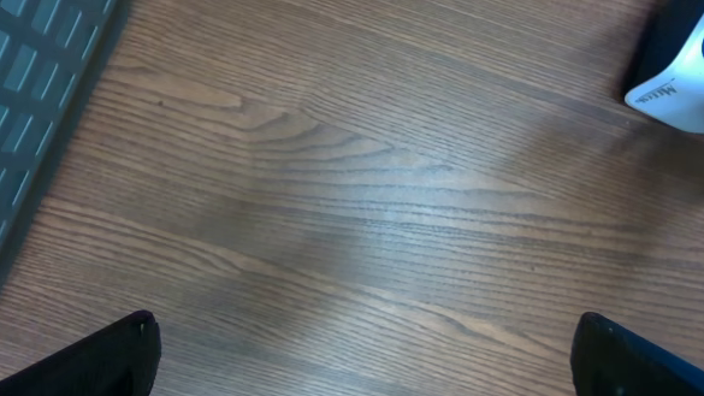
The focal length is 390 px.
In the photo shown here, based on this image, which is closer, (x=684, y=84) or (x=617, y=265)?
(x=684, y=84)

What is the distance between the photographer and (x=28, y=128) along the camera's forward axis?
0.246 meters

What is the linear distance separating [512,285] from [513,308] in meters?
0.020

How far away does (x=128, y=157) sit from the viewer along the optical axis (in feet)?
1.045

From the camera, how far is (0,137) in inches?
8.95

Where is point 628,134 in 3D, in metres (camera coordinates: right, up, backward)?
(0.255, 0.059, -0.351)

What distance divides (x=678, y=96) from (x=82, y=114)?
48.9 cm

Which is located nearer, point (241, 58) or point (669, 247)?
point (241, 58)

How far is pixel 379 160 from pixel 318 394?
201 millimetres

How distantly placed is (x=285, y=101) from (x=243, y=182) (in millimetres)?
76

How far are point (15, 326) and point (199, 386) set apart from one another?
150mm

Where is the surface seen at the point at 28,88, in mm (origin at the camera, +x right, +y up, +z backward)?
(-191, 65, -232)

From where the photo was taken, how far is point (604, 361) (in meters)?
0.077

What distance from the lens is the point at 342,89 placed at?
1.093ft

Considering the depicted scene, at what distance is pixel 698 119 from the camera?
330 millimetres

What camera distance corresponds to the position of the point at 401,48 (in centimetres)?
33.8

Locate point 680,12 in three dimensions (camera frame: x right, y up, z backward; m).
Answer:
(0.273, 0.154, -0.315)

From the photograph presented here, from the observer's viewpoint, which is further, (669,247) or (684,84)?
(669,247)

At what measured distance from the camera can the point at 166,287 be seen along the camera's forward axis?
318mm

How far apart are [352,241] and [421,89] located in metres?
0.144

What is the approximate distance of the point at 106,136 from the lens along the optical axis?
0.318 meters
